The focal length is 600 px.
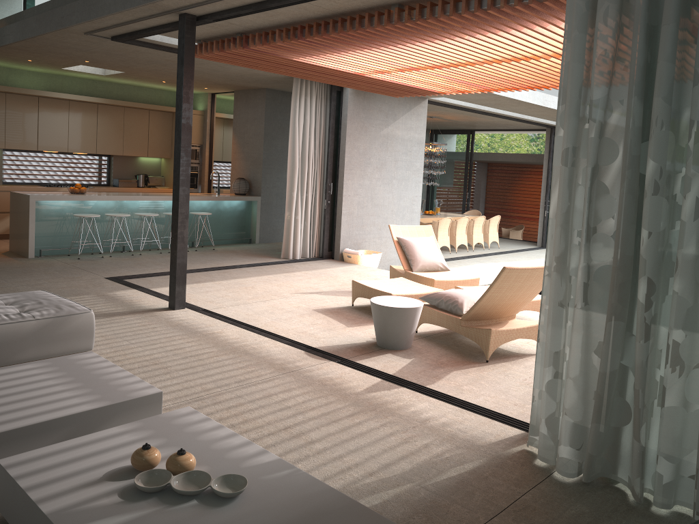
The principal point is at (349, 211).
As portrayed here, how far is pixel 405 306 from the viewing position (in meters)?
5.20

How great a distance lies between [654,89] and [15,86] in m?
10.9

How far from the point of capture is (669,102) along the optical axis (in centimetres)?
277

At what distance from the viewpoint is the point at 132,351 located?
472 cm

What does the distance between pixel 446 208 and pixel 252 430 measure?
16.4 metres

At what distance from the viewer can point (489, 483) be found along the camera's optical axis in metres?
3.01

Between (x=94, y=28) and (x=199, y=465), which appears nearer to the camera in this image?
(x=199, y=465)

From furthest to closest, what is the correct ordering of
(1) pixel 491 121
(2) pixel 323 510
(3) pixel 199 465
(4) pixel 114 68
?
1. (1) pixel 491 121
2. (4) pixel 114 68
3. (3) pixel 199 465
4. (2) pixel 323 510

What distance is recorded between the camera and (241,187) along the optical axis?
11.5 metres

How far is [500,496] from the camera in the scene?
289cm

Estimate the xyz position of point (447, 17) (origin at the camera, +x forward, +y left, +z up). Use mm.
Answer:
(4866, -790, 1566)

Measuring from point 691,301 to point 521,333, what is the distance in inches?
98.2

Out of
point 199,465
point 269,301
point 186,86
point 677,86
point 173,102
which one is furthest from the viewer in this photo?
point 173,102

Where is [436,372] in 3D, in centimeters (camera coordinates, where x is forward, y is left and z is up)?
(469, -68, -126)

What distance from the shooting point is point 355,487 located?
2.90 metres

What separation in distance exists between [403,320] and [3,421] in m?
3.13

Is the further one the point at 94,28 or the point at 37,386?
the point at 94,28

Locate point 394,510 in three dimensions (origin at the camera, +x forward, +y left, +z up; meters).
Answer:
(2.72, -0.20, -1.35)

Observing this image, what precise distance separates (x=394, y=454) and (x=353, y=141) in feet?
23.8

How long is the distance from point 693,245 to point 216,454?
7.62ft

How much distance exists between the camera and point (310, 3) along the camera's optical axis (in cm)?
530

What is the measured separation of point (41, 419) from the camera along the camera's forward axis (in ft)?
9.42

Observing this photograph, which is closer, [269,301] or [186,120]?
[186,120]
